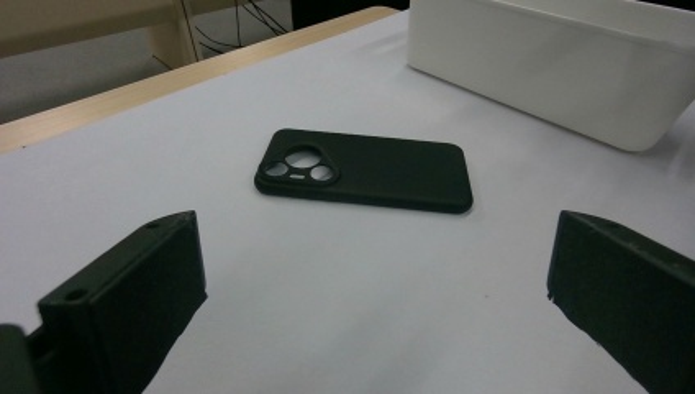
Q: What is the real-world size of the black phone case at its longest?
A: ~0.165 m
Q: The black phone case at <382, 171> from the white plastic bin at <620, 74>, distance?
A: ~0.213 m
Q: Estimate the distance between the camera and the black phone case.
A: ~0.285 m
